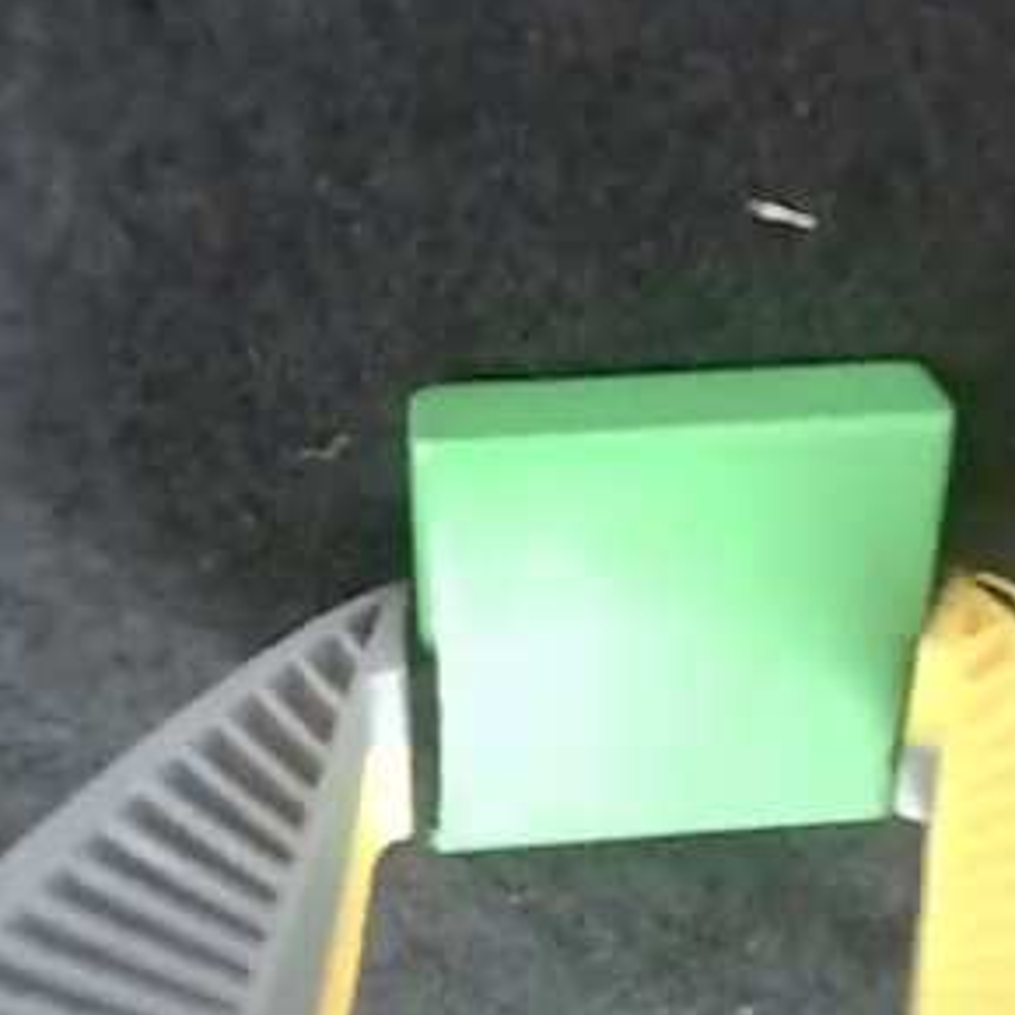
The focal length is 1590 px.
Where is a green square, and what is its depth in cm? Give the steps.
Position in the image: (673, 568)
Endpoints: (418, 619), (928, 592)
Size in the image = √((928 − 418)² + (619 − 592)²) = 511 px
True size ≈ 3.4 cm
Distance from the camera = focal length × true size ÷ size in the image = 1590 × 3.4 ÷ 511 = 10.6 cm
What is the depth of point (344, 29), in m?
0.095
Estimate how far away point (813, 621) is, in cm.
10.6
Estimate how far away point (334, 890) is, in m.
0.095
